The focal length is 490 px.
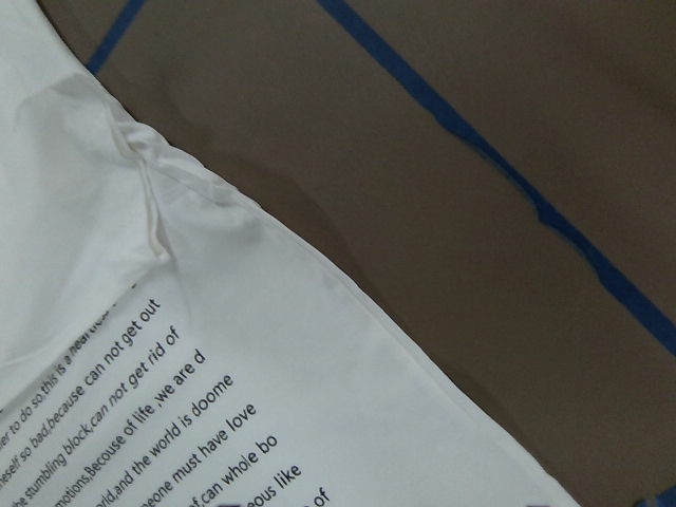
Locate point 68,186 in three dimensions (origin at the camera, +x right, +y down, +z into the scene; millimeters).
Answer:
(-174, -42, 313)

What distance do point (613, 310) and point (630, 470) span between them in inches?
3.14

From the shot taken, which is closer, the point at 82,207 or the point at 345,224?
the point at 345,224

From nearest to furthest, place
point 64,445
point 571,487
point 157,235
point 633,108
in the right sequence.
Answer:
1. point 633,108
2. point 571,487
3. point 157,235
4. point 64,445

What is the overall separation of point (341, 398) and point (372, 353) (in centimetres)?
3.4

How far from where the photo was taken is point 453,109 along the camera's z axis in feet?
0.799

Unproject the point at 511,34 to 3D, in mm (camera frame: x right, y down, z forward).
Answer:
(82, -103, 232)

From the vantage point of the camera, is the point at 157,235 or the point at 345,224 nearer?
the point at 345,224

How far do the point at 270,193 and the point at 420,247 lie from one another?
90 mm

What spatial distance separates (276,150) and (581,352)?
0.624 feet

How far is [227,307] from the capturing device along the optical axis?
0.294 metres

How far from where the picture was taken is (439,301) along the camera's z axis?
0.256m

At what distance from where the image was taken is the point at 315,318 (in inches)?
10.87

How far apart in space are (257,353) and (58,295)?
5.89 inches

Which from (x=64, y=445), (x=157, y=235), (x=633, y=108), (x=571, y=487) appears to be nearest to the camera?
(x=633, y=108)

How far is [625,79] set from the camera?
0.219m

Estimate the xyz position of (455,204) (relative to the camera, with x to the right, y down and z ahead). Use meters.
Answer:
(0.059, -0.024, 0.248)

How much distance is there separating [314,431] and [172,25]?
252mm

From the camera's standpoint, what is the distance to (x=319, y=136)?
0.267 metres

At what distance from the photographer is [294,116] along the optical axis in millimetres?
270

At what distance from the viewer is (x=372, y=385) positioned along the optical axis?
270mm

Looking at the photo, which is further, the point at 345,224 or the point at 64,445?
the point at 64,445

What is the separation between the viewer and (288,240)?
27.4 cm
